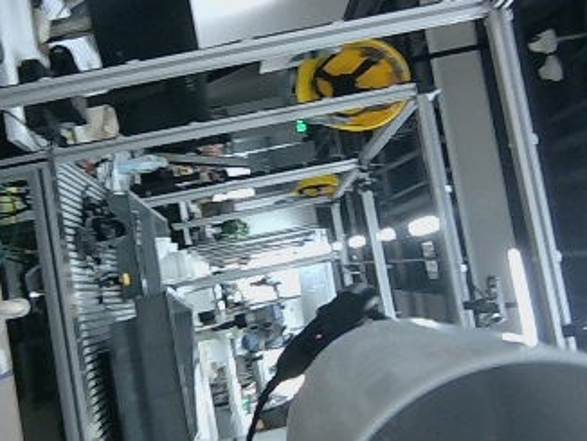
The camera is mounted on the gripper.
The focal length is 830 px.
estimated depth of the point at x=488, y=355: 13.8 centimetres
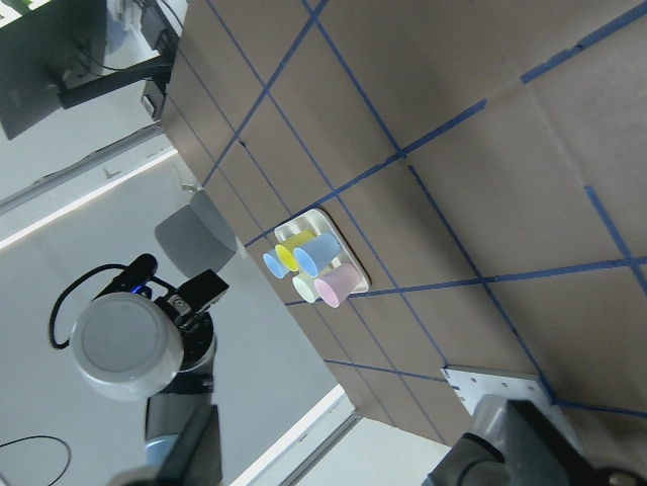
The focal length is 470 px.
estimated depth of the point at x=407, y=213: 79.8 centimetres
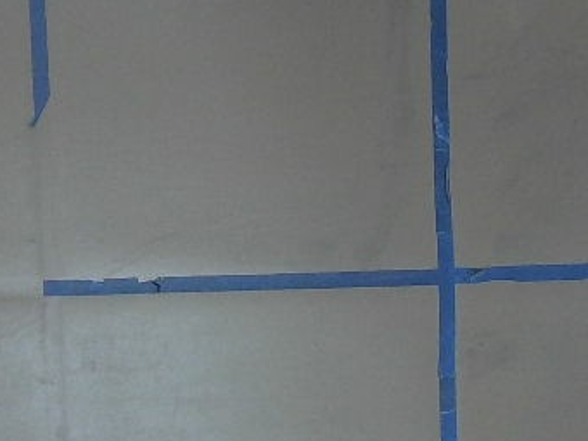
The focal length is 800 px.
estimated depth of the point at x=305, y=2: 49.6 centimetres
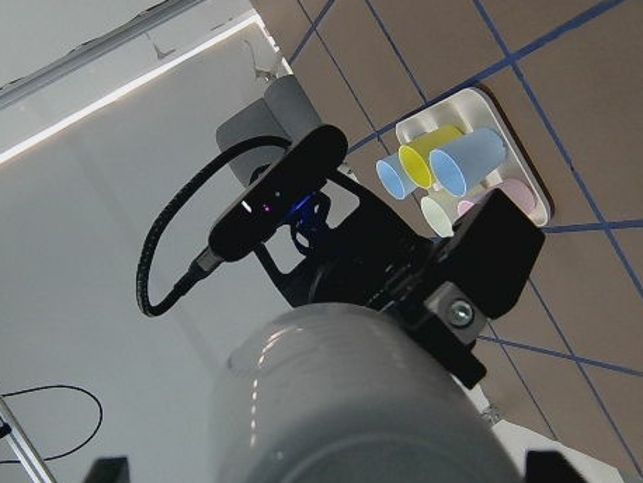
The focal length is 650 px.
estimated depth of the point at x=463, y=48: 88.2 centimetres
